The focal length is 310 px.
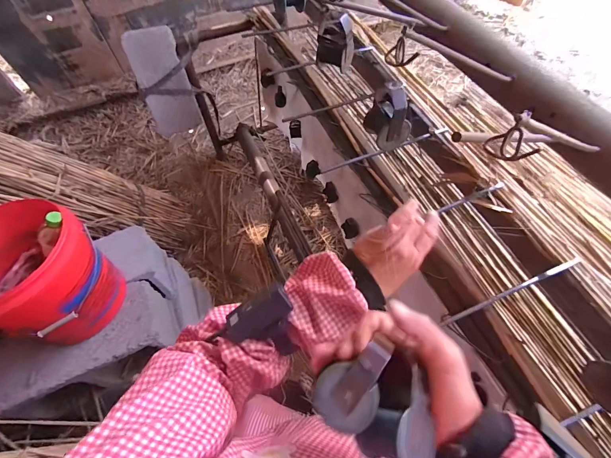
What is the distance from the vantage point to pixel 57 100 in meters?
2.155

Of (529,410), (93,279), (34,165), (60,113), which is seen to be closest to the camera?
(529,410)

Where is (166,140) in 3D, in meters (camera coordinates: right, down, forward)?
(-0.932, -0.594, 2.082)

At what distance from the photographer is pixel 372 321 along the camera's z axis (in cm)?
26.6

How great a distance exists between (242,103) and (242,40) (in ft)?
1.706

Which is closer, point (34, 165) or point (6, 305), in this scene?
point (6, 305)

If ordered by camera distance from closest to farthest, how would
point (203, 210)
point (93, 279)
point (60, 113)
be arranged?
point (93, 279) < point (203, 210) < point (60, 113)

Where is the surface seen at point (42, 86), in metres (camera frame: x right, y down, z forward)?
(-1.785, -0.968, 2.111)

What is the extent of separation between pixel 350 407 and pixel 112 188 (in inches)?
49.22

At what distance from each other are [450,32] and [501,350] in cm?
60.3

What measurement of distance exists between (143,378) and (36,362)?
0.729 meters

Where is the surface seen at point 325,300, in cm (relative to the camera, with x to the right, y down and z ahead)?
(2.2, 8.1, 35.1)

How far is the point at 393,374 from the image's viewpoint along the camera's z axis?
26.6 cm

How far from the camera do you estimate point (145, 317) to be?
0.823 metres

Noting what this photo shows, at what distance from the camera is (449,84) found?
2381mm

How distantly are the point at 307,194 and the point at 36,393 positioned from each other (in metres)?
1.392

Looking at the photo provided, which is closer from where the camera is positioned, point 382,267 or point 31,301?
point 382,267

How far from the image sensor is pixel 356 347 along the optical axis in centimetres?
25.2

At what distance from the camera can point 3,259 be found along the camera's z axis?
71.5 cm

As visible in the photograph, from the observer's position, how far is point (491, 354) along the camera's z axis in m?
0.600

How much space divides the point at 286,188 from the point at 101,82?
1568 mm

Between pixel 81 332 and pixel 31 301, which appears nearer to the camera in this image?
pixel 31 301

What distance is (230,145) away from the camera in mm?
1830
